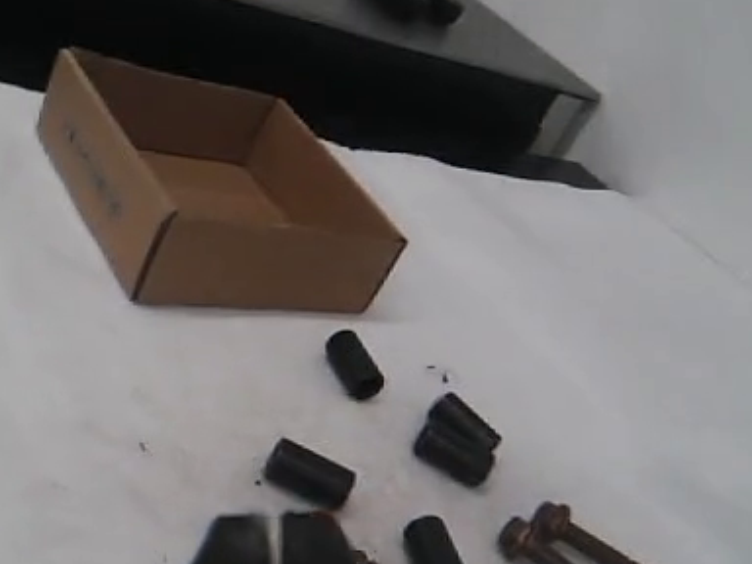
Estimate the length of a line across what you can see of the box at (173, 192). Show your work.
Real size: about 16.9 cm
Opposite edges: (49, 161), (403, 249)
Size in pixels = sqrt((403 - 49)^2 + (249 - 161)^2) = 365 px
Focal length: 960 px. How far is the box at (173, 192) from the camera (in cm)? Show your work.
Depth = focal length * real size / size in pixels = 960 * 16.9 / 365 = 44.4 cm
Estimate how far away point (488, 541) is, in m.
0.366
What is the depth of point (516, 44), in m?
0.845
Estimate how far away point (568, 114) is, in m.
0.882
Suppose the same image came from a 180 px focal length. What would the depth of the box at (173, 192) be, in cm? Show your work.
Depth = focal length * real size / size in pixels = 180 * 16.9 / 365 = 8.3 cm
